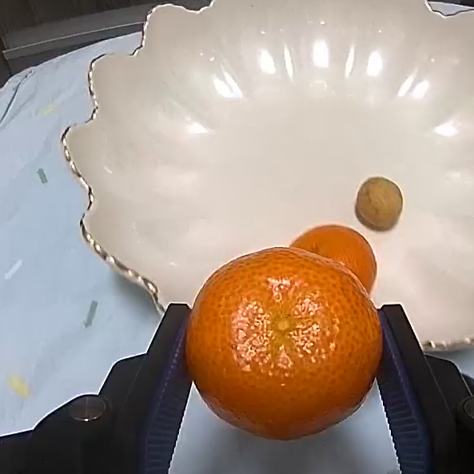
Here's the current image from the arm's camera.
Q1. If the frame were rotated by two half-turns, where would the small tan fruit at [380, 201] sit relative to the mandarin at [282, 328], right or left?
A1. Right

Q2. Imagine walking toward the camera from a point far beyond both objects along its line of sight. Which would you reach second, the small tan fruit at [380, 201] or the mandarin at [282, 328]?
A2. The mandarin

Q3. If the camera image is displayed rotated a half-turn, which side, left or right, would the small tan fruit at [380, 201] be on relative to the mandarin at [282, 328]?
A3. Left

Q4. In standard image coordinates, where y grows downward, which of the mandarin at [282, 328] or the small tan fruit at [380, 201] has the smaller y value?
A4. The small tan fruit

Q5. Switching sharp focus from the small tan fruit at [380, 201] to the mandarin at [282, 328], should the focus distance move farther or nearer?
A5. Nearer

